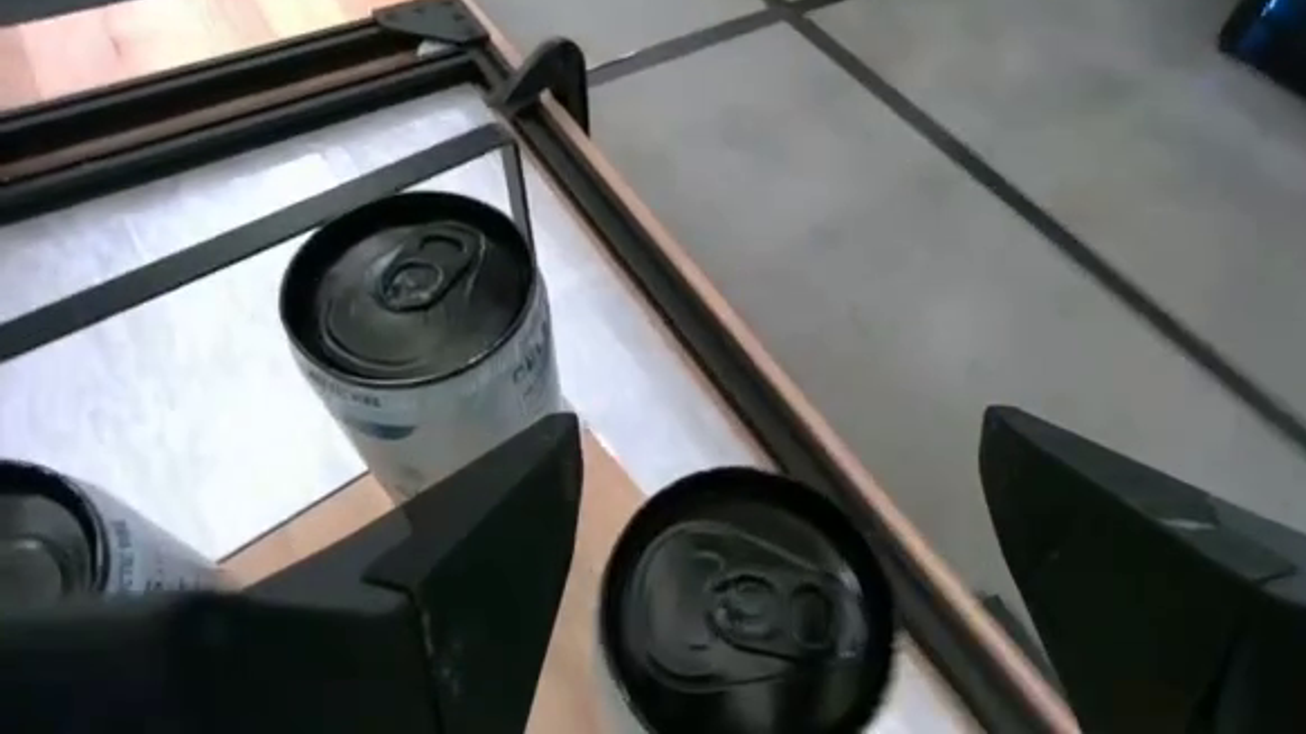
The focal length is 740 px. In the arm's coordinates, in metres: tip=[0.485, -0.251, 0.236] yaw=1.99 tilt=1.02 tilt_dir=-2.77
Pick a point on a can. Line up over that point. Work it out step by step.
Can: at (411, 288)
Where the gripper would land: (763, 534)
Gap right in the image ≈ -0.077 m
Gap up in the image ≈ 0.054 m
Image right, in the arm's axes = (cos(yaw), sin(yaw)) = (cos(1.99), sin(1.99)) = (-0.407, 0.913)
Image up, in the arm's axes = (-sin(yaw), cos(yaw)) = (-0.913, -0.407)
Move = gap right × image right + gap up × image up = -0.077 × (-0.407, 0.913) + 0.054 × (-0.913, -0.407) = (-0.018, -0.092) m
Target = tip + move = (0.485, -0.251) + (-0.018, -0.092) = (0.467, -0.343) m
Length of the move = √((-0.018)² + (-0.092)²) = 0.094 m
Lined up before the move (within 0.02 m)? 0.094 ≥ 0.02, so no
